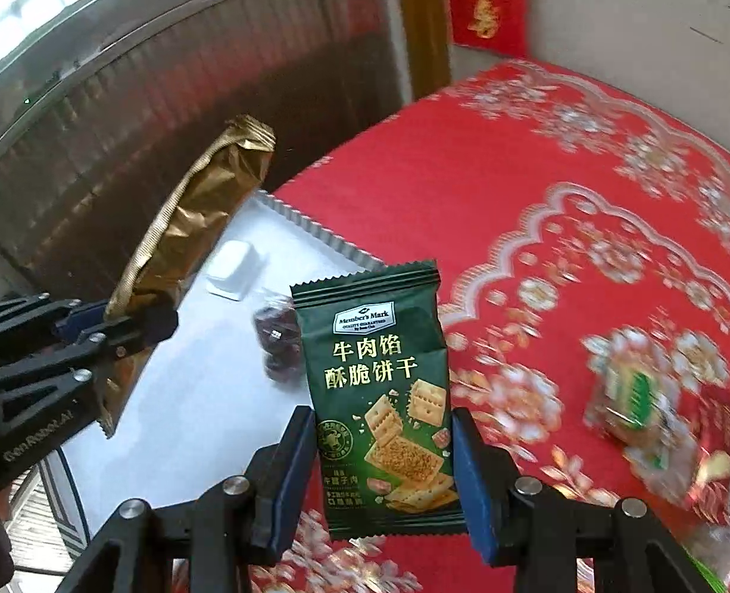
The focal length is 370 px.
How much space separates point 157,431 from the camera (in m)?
0.233

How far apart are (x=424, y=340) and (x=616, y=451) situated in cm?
16.4

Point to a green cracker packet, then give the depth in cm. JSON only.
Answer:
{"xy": [380, 383], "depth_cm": 11.5}

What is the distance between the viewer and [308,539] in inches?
7.05

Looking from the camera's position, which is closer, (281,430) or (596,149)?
(281,430)

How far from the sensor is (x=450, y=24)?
1.808 feet

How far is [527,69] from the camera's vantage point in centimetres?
45.2

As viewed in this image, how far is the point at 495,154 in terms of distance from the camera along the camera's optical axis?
33.6 centimetres

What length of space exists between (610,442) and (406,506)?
154 millimetres

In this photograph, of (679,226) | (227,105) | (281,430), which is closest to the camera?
(281,430)

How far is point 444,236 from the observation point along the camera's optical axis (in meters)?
0.285

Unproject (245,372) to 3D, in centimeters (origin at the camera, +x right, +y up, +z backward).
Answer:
(-8.5, -5.3, -24.8)

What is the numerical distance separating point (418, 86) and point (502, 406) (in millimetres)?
654

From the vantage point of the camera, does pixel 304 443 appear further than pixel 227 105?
No

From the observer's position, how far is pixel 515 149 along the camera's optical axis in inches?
13.22

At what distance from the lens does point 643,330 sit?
0.677 feet

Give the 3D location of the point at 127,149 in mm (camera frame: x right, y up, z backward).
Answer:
(-322, 203, -391)

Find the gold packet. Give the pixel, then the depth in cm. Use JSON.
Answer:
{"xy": [189, 228], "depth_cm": 15.2}

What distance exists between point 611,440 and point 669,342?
9.2 cm
